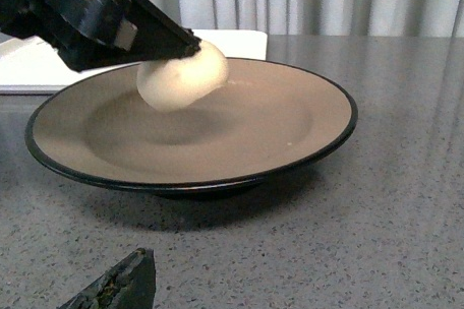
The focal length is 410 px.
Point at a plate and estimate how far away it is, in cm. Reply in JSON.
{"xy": [279, 117], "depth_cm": 32.6}
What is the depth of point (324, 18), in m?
0.709
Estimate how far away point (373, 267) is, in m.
0.219
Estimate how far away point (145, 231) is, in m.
0.244
